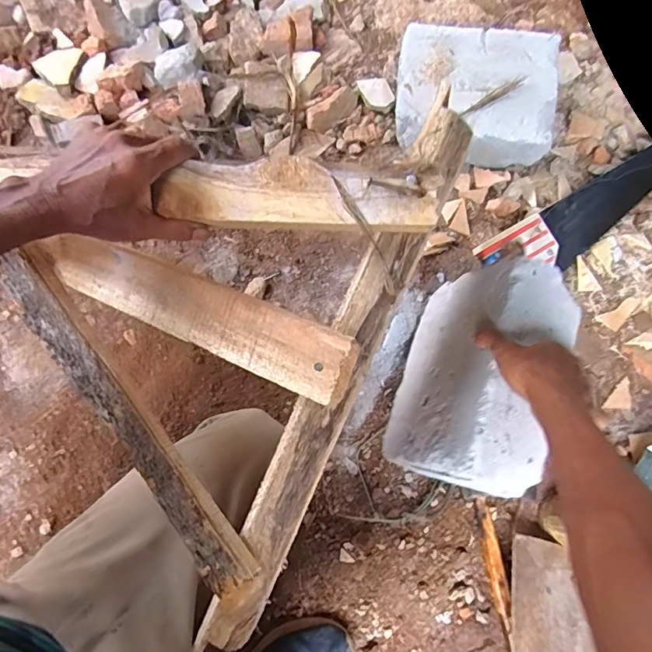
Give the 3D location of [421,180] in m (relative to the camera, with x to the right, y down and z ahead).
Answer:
(0.075, -0.115, 0.370)

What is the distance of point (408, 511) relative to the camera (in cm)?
67.3

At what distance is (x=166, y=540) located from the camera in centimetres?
46.3

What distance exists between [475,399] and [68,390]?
59.2cm

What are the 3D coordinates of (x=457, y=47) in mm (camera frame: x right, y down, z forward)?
(214, -452, 761)

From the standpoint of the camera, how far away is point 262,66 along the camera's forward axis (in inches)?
34.00

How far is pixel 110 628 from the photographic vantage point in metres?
0.413

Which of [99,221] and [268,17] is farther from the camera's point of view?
[268,17]

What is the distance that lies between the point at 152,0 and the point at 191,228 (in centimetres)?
78.9

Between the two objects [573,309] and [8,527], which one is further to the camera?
[8,527]

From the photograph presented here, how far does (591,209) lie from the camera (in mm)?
775

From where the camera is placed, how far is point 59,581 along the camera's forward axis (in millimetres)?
431

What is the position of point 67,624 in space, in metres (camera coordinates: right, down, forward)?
(-0.224, 0.258, 0.406)

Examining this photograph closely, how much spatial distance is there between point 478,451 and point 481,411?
0.041m

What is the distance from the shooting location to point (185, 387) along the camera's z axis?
0.708 metres

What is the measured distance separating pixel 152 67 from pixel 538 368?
858 mm

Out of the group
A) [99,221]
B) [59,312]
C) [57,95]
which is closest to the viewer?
[99,221]

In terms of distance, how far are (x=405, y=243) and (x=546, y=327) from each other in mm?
211

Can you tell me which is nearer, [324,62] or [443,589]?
[443,589]

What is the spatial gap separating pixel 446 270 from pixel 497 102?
10.85 inches

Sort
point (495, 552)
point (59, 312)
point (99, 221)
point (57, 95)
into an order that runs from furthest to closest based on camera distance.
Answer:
1. point (57, 95)
2. point (495, 552)
3. point (59, 312)
4. point (99, 221)

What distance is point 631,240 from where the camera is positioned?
781mm

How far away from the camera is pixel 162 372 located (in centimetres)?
71.4
